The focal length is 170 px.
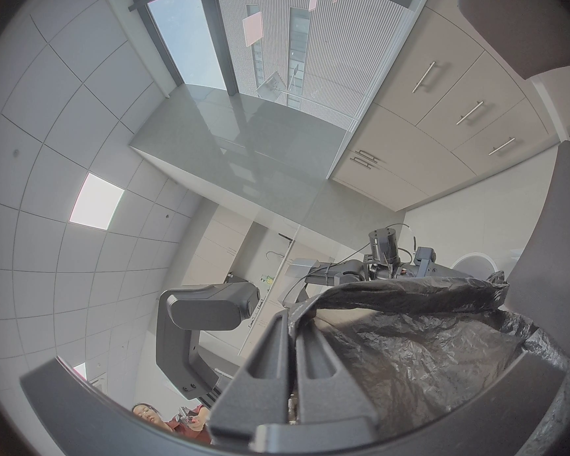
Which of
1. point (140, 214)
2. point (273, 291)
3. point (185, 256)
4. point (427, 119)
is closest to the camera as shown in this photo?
point (427, 119)

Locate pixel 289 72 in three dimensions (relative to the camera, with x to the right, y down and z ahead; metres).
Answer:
(0.026, -1.251, 1.070)

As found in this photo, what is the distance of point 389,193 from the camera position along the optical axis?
112.0 cm

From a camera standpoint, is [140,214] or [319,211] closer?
[319,211]

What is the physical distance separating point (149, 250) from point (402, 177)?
3.320 meters

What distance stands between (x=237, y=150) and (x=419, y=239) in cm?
159.3

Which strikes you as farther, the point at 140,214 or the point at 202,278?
the point at 202,278

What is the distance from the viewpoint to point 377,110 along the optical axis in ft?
1.938

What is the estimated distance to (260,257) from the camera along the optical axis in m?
3.062

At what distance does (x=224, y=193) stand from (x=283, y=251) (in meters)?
1.856

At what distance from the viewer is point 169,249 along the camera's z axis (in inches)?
111.75

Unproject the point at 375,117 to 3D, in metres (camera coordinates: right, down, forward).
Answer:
(0.411, -0.504, 0.633)

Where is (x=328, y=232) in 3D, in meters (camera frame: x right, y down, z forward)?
(0.328, 0.037, 1.277)

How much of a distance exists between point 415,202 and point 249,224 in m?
2.428

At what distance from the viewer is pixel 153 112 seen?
1403 millimetres

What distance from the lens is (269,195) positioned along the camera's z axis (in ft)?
4.269

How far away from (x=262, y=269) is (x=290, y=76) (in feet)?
9.190

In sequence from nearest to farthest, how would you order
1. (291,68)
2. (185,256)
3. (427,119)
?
(427,119)
(291,68)
(185,256)

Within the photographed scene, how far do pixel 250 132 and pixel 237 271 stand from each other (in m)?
2.391

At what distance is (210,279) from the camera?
275.6 centimetres

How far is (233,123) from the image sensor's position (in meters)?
1.391

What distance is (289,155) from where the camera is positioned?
4.448ft

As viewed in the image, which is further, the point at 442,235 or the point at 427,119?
the point at 442,235
